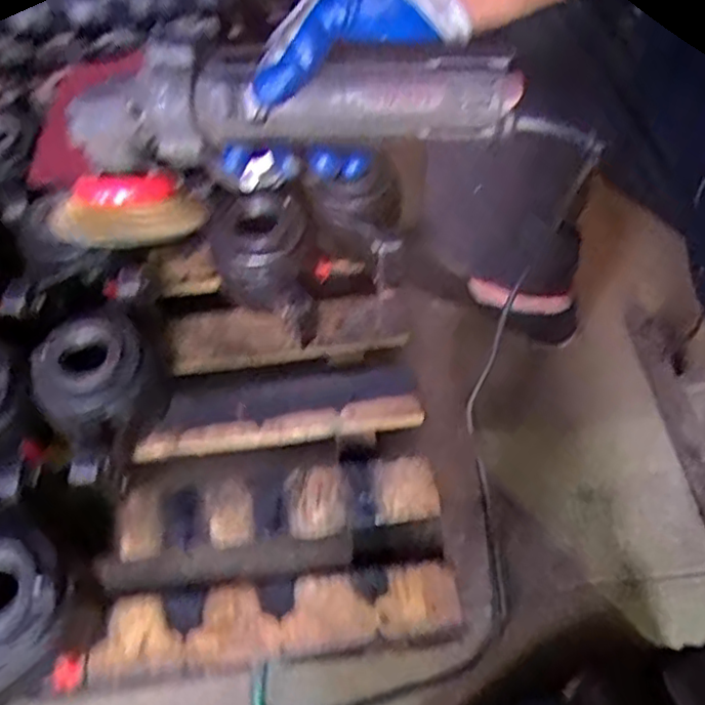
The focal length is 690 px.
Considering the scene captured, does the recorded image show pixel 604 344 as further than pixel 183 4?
No

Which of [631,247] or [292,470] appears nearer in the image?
[292,470]

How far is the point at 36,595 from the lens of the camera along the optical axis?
1.758 feet

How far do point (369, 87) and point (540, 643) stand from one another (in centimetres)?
55.6

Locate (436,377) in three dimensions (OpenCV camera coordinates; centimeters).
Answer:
(9.7, 2.9, 80.4)

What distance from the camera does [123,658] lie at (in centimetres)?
61.2

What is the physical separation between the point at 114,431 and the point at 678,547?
58.4 centimetres

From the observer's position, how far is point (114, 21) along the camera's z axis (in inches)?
39.89

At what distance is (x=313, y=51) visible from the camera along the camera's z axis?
38.6 cm

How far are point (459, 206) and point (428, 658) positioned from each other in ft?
1.48

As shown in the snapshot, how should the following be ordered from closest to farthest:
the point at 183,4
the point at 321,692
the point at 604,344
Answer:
the point at 321,692
the point at 604,344
the point at 183,4

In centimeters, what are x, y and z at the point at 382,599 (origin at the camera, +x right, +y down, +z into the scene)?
(2.7, 21.8, 61.1)

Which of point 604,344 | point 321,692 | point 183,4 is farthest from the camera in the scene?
point 183,4

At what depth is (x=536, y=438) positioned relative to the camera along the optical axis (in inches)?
31.31

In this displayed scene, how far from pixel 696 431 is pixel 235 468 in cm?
51.0

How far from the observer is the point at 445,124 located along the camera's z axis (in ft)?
1.34

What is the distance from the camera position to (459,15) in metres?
0.43

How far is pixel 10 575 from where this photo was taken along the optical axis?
0.54m

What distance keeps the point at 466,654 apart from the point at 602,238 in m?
0.54

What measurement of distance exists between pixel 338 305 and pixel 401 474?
212 millimetres

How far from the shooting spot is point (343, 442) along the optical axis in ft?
2.35

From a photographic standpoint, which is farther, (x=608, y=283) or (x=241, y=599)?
(x=608, y=283)

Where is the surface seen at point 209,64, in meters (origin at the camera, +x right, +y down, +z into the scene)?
(-0.084, -0.169, 0.406)
